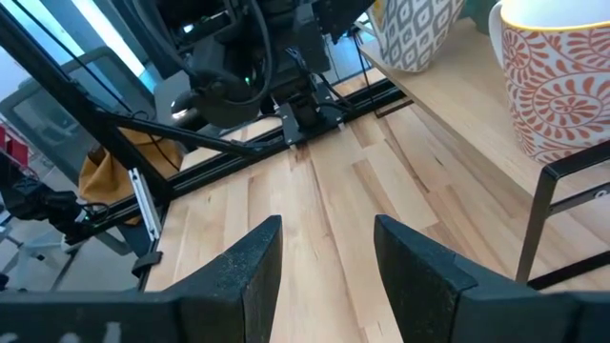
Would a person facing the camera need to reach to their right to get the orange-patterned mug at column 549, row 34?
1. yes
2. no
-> 2. no
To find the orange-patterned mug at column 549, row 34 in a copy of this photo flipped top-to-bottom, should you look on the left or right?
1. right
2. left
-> 1. right
